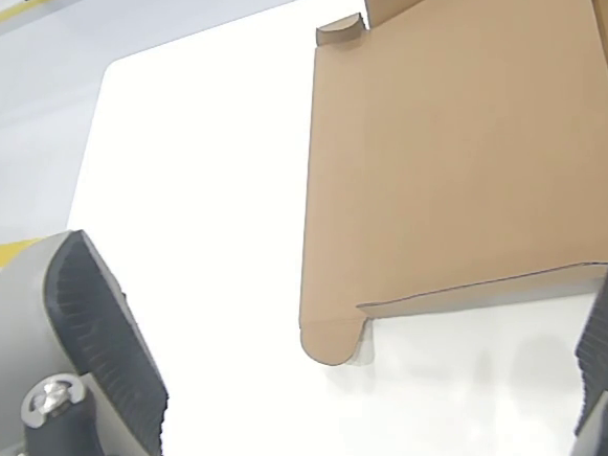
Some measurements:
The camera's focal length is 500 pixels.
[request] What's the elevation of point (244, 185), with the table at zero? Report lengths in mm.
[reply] 0 mm
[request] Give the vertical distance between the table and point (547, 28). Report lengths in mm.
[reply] 57 mm
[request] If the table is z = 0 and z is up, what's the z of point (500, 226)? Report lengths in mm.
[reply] 43 mm
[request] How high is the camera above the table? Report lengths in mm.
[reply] 384 mm
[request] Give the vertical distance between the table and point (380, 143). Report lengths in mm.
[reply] 18 mm
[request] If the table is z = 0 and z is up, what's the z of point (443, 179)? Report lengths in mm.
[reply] 32 mm
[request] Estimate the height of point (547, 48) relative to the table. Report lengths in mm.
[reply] 56 mm
